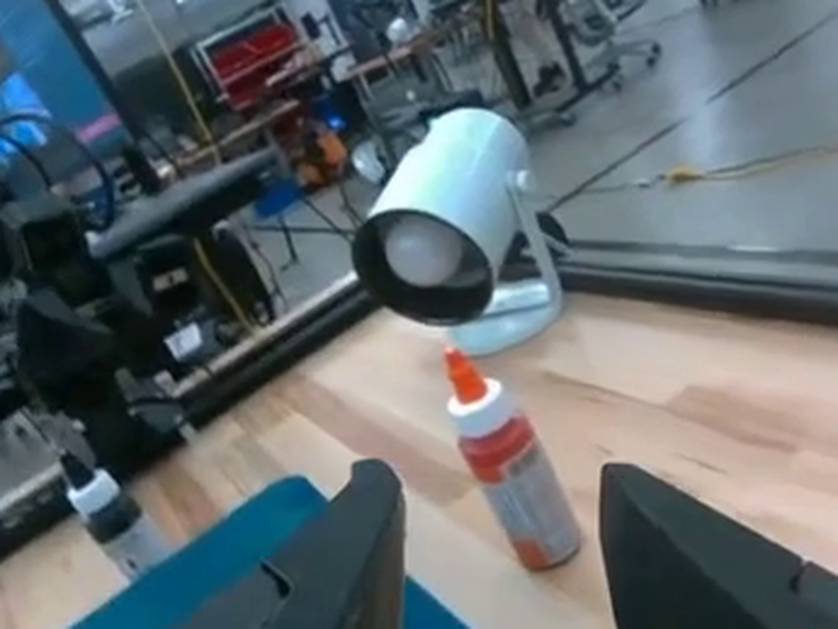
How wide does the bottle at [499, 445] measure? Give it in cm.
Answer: 3.2 centimetres
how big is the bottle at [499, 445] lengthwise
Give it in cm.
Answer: 12.0 centimetres
